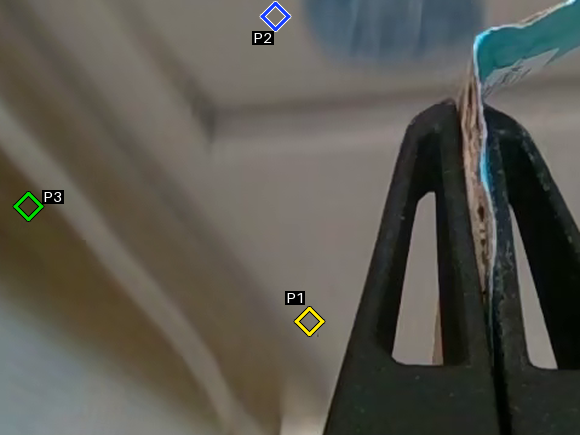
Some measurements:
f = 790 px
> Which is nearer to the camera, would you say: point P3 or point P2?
point P2
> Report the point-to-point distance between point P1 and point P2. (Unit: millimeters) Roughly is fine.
452
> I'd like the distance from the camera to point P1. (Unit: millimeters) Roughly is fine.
824
